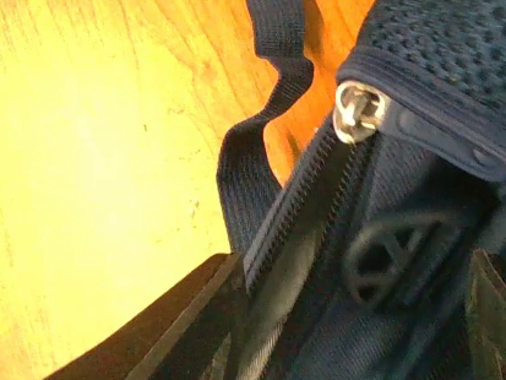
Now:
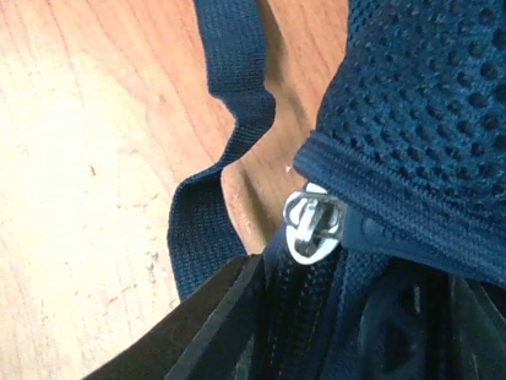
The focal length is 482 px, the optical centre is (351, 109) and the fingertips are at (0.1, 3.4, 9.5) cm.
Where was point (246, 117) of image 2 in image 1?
[288, 73]
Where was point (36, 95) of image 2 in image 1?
[99, 60]
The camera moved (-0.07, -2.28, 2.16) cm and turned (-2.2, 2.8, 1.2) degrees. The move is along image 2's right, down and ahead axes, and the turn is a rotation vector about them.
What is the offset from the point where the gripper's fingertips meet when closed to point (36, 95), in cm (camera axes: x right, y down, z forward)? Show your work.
Match in image 1: (99, 60)
Lens distortion: small
Without the rotation = (99, 60) rotated by (2.2, -2.8, -1.2) degrees = (66, 45)
Parallax in y = 45 − 95 = -50 px
Pixels from centre = 45 − 109 = -64 px
Depth = (focal length × move down − pixels from centre × move ahead) ÷ parallax = (482 × (-2.28) − (-64) × 2.16) ÷ (-50) = (-1098.96 − (-138.24)) ÷ (-50) = -960.72 ÷ (-50) = 19.2 cm
Right of the camera ≈ -12.7 cm
Down from the camera ≈ -0.6 cm
From the fingertips = (right, down, depth) − fingertips = (-12.7, -0.6, 19.2) − (0.1, 3.4, 9.5) = (-12.8, -4.0, 9.7) cm
Between the fingers? no
